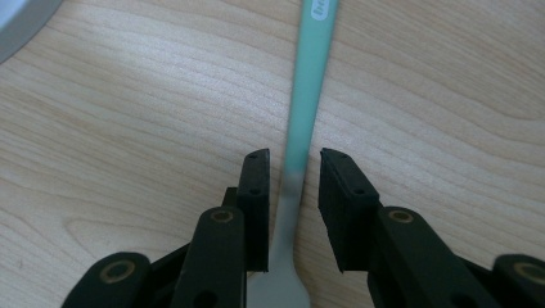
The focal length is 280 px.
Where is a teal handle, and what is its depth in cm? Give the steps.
Pixel: (311, 66)
Edges: (293, 83), (321, 88)
Span in the image = √((321 - 293)² + (88 - 83)²) = 28 px
Physical span ≈ 1.2 cm
Depth = focal length × physical span / span in the image = 280 × 1.2 / 28 = 12.0 cm
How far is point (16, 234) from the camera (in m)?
0.122
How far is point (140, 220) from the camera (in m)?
0.123
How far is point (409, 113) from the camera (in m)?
0.124
